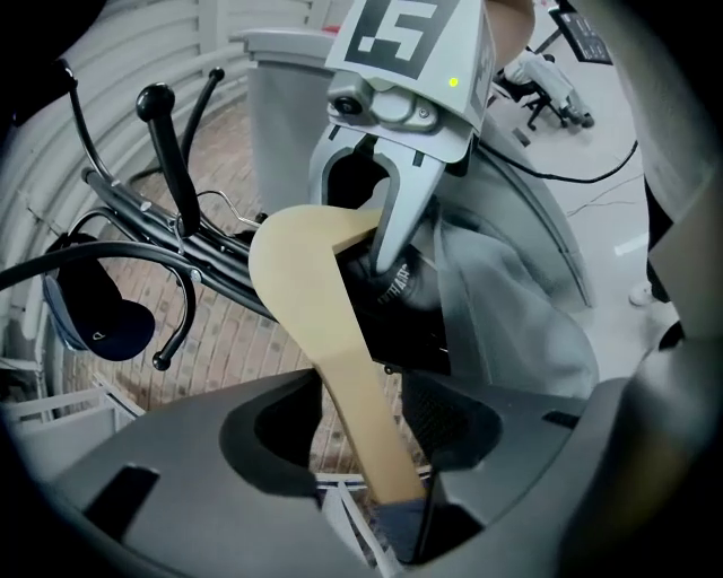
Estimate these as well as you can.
<question>the camera and the surface at (395, 198) less than 7 cm apart?</question>
<answer>Nope</answer>
<question>How far off is the surface at (275, 173) from whoever took this picture? Reply in plain English.</question>
<answer>The surface at (275, 173) sits about 33.5 cm away.</answer>
<question>distance camera the surface at (264, 193)
Reply in plain English.</question>
<answer>Around 40.4 cm.</answer>
<question>I want to know how far the surface at (276, 141) is from the camera. Reply in plain English.</question>
<answer>It's about 25.7 cm away.</answer>
